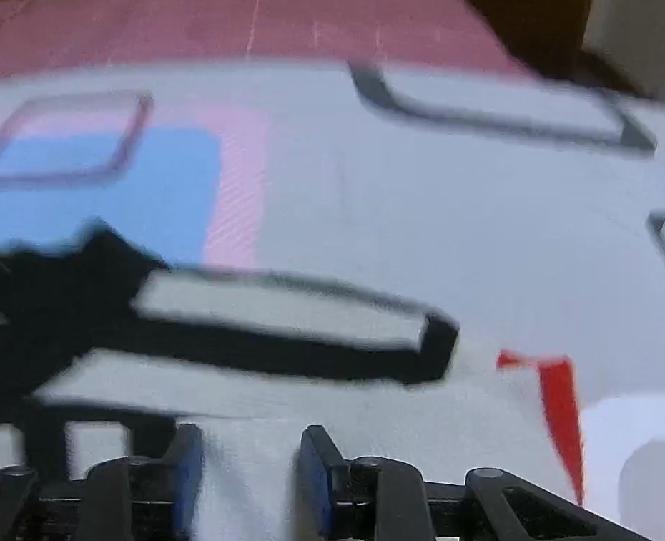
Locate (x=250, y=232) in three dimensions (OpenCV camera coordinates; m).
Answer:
(-0.039, -0.018, 0.254)

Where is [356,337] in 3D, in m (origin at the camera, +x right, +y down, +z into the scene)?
(0.009, 0.025, 0.203)

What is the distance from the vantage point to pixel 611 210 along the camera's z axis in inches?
11.95

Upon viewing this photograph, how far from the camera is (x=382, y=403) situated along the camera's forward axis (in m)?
0.179

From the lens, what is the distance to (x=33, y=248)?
0.232 metres

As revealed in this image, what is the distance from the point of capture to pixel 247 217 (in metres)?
0.262

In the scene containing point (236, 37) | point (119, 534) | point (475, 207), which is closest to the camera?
point (119, 534)

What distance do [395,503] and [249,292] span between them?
14.2 cm

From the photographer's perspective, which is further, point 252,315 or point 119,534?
point 252,315

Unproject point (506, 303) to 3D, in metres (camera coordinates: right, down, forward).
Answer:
(0.080, 0.014, 0.238)

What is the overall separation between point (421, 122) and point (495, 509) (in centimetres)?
30.7

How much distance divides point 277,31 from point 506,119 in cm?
85.2

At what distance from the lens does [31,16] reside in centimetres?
132.9

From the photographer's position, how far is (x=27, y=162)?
11.35 inches

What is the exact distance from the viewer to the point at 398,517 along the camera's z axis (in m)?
0.077

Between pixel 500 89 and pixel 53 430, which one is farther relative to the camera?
pixel 500 89

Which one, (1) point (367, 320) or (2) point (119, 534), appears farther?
(1) point (367, 320)

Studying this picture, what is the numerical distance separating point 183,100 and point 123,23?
1.040 metres

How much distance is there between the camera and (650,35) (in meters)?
2.293

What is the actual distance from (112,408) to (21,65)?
1175 mm

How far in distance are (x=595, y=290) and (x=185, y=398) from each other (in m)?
0.202

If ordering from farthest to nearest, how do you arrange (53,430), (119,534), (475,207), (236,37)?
(236,37) → (475,207) → (53,430) → (119,534)

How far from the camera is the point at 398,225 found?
0.883 feet
